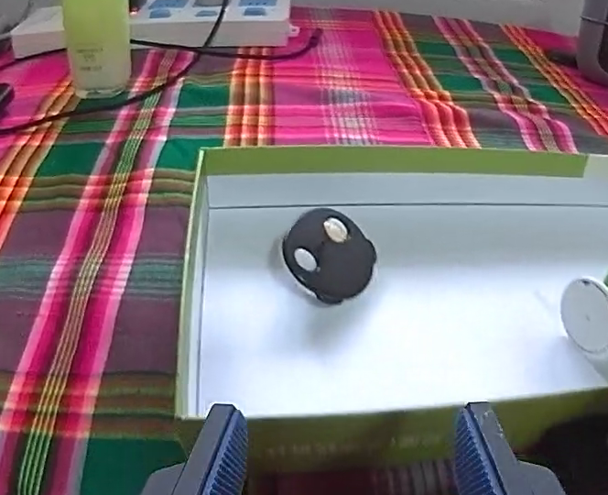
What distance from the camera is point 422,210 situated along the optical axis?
28.3cm

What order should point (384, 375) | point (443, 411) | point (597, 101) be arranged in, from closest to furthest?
1. point (443, 411)
2. point (384, 375)
3. point (597, 101)

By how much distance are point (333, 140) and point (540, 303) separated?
15.8 cm

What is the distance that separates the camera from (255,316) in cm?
22.6

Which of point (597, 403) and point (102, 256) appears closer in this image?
point (597, 403)

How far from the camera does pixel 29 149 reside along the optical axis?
0.321 m

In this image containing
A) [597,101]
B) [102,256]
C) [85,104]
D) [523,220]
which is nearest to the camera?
[102,256]

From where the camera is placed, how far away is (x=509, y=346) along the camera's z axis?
8.56 inches

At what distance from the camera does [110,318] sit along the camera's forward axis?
222mm

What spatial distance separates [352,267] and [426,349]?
46 millimetres

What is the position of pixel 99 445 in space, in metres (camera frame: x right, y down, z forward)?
(-0.073, 0.068, 0.180)

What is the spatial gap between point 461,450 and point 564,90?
41.9 cm

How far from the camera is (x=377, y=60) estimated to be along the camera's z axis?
0.445 m

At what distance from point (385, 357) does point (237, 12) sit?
14.03 inches

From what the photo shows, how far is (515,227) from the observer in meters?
0.276

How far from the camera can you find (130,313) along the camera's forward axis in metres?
0.224

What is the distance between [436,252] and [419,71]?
0.742 ft

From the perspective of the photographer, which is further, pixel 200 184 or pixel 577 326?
pixel 200 184

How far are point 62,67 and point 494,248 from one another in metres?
0.370

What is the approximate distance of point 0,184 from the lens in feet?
0.962

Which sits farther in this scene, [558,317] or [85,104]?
[85,104]

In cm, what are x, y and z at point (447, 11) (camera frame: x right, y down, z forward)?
(16.8, -28.8, 62.7)

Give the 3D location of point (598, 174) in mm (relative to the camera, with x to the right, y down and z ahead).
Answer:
(162, -42, 282)
